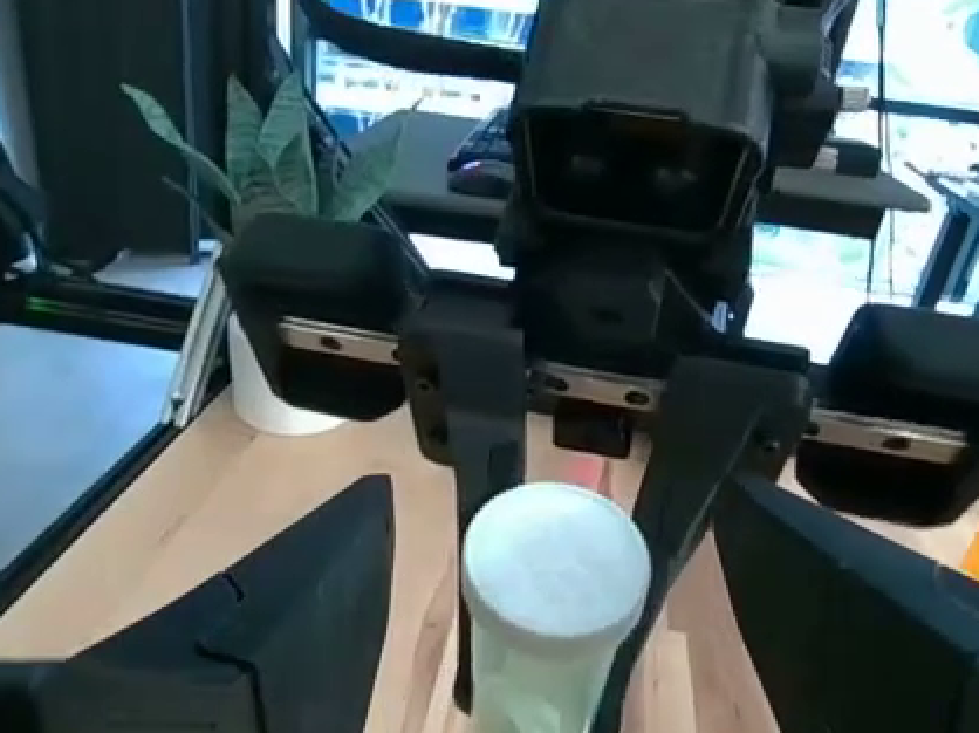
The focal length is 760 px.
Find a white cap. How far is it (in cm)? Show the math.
Pixel: (556, 546)
Edges: (462, 569), (649, 569)
Apparent span = 649 − 462 = 187 px
Real span ≈ 2.6 cm
Distance from the camera = focal length × real span / apparent span = 760 × 2.6 / 187 = 10.6 cm
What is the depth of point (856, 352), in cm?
17.5
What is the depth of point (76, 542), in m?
0.437
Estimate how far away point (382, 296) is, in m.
0.189
